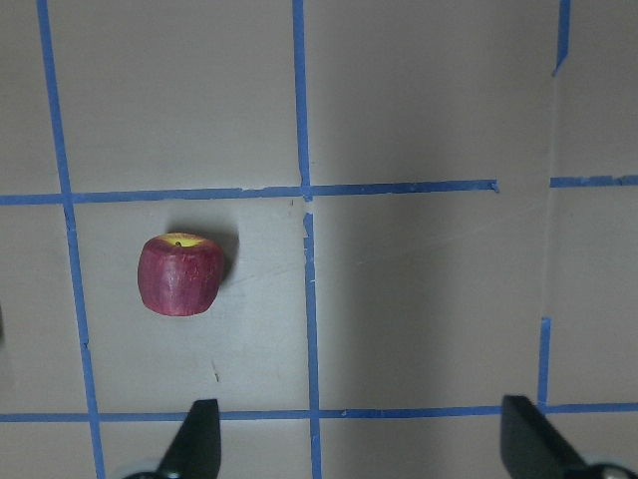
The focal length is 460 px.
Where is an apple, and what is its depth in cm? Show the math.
Pixel: (180, 268)
Opposite edges: (172, 316), (186, 233)
Apparent size = √((186 − 172)² + (316 − 233)²) = 84 px
Real size ≈ 7.9 cm
Depth = focal length × real size ÷ apparent size = 460 × 7.9 ÷ 84 = 43.3 cm
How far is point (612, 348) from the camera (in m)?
0.476
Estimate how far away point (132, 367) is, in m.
0.493
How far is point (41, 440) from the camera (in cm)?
51.1
